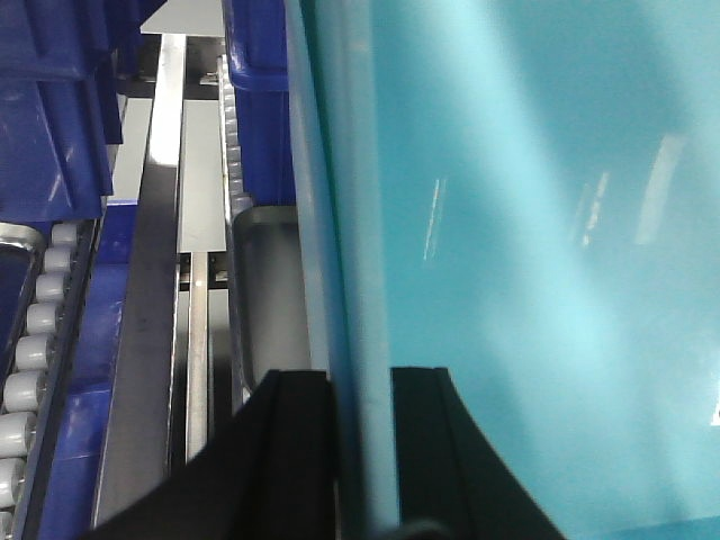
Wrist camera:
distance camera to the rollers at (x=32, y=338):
46.0 centimetres
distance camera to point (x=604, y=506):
20.3 centimetres
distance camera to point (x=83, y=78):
45.3 centimetres
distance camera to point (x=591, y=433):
20.3 centimetres
